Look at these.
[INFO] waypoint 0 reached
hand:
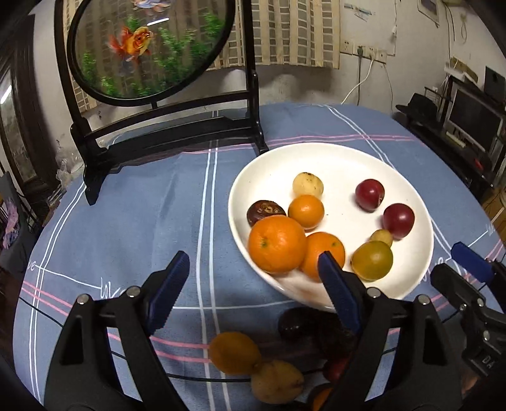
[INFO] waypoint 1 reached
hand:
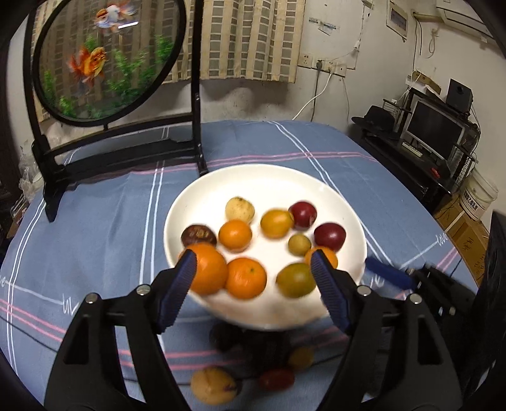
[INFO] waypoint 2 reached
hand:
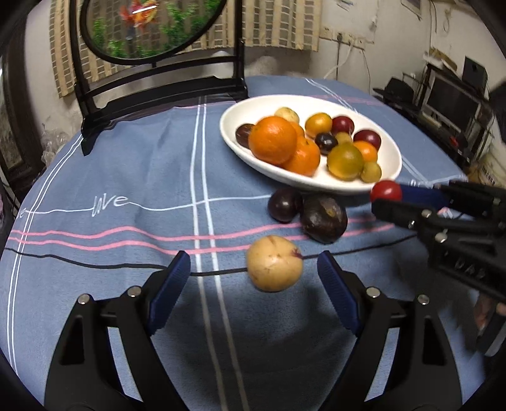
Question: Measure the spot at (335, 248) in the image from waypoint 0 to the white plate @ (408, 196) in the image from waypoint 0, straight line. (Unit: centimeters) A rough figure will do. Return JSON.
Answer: {"result_cm": 17}

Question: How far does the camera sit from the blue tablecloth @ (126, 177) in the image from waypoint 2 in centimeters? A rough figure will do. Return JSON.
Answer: {"result_cm": 21}

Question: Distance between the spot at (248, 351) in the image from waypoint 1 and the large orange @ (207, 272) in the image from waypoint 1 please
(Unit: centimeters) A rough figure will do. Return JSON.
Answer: {"result_cm": 8}

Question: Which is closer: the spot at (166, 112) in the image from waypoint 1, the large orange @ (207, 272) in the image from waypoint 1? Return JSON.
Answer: {"result": "large orange @ (207, 272) in the image from waypoint 1"}

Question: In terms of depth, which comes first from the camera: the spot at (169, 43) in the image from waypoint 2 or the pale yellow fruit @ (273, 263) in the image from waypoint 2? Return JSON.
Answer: {"result": "pale yellow fruit @ (273, 263) in the image from waypoint 2"}

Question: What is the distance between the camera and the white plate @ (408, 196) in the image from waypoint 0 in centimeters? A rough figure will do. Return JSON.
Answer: {"result_cm": 21}

